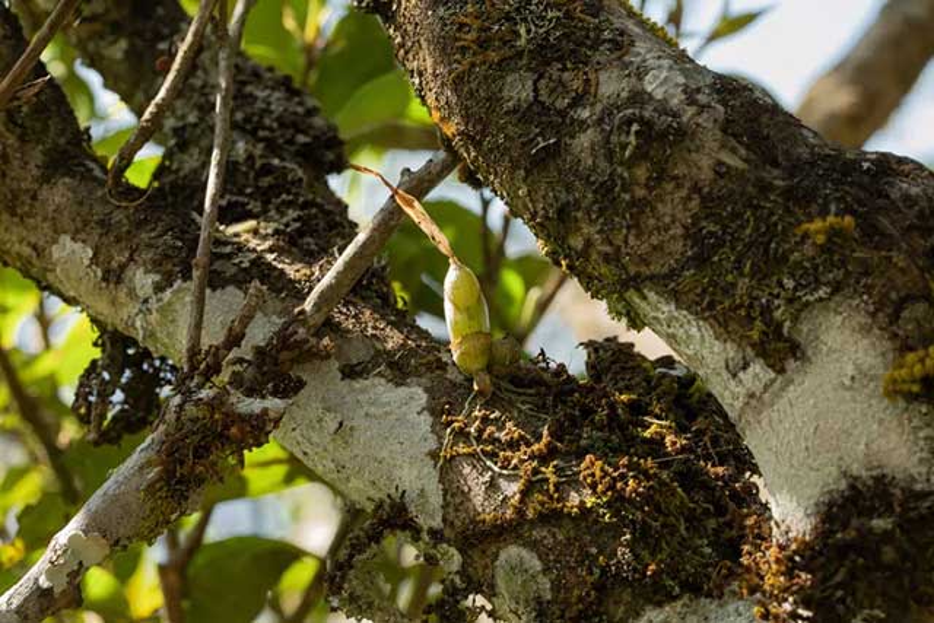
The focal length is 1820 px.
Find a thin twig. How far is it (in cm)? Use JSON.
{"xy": [371, 242], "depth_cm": 80.4}
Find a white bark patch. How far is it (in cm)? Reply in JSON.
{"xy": [834, 418], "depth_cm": 66.2}
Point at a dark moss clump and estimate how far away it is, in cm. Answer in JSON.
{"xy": [618, 471], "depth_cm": 73.5}
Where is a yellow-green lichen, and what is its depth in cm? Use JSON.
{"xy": [828, 228], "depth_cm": 66.3}
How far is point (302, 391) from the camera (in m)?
0.817
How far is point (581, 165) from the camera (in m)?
0.706
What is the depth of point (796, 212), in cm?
67.3
